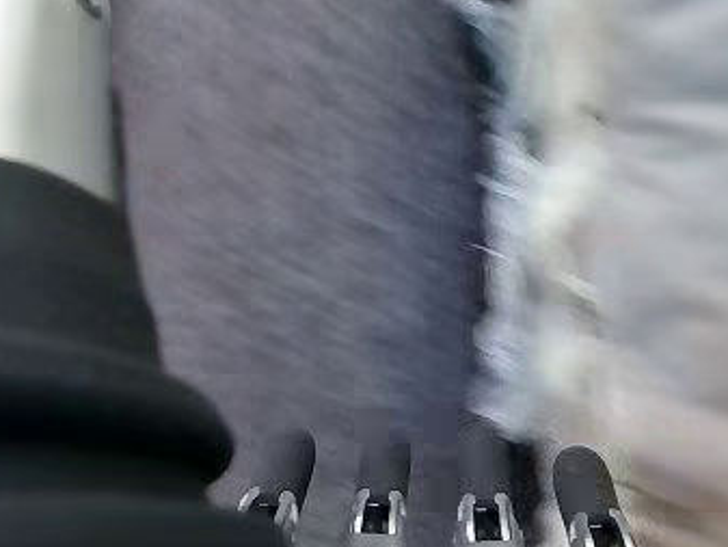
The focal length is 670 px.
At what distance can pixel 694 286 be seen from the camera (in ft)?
0.663

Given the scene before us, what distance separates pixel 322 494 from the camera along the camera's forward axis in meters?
0.255

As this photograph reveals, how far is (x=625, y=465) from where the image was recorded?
21.0 cm

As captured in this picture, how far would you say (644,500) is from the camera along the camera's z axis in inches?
8.10

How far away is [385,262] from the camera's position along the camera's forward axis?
257 mm

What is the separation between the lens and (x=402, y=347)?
0.839 ft

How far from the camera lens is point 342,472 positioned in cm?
25.3

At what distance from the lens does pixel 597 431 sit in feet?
0.715

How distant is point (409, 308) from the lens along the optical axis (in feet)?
0.844
